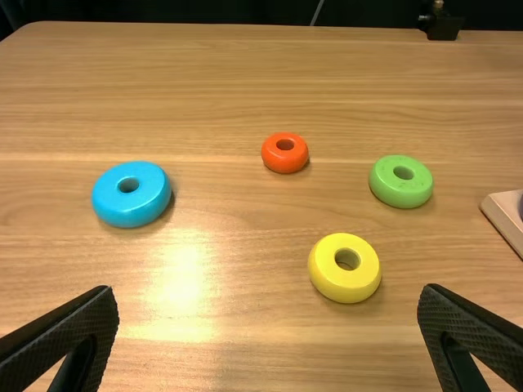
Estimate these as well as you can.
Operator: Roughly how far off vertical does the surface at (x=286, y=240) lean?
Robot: 90°.
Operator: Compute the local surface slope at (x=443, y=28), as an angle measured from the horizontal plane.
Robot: 83°.
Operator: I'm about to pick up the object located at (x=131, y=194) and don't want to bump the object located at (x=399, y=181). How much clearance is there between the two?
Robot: 6 inches.
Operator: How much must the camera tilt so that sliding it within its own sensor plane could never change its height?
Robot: 43°.
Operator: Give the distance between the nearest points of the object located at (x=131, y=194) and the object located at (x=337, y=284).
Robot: 5 inches.
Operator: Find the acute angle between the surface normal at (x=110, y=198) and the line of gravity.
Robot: 4°.
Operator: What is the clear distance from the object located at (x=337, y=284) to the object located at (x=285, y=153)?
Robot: 3 inches.
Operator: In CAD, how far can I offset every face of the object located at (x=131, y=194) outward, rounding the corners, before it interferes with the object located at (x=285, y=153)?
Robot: 3 inches.
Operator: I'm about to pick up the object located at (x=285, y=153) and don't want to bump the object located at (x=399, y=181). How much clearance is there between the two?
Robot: 2 inches.
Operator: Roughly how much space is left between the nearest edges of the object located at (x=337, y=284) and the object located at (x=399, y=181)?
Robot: 2 inches.
